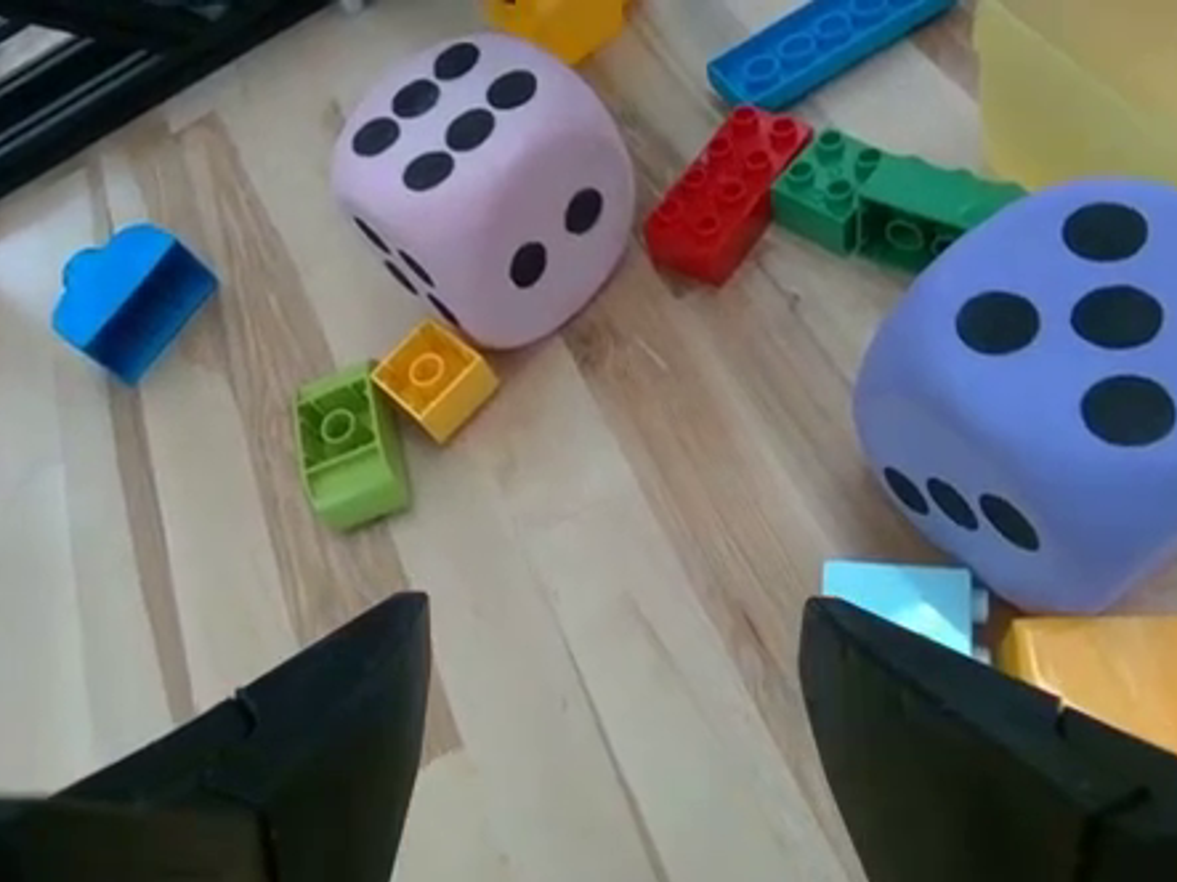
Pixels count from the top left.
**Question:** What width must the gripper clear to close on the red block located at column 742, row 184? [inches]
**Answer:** Approx. 1.4in

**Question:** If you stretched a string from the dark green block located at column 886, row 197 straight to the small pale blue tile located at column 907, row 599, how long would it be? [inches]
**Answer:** Approx. 5.1in

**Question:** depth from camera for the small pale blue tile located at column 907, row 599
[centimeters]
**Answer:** Approx. 23.6cm

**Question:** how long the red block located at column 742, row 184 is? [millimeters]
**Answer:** Approx. 69mm

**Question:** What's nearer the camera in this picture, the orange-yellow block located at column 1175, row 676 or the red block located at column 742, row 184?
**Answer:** The orange-yellow block

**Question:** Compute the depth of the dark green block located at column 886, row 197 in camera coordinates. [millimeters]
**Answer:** Approx. 276mm

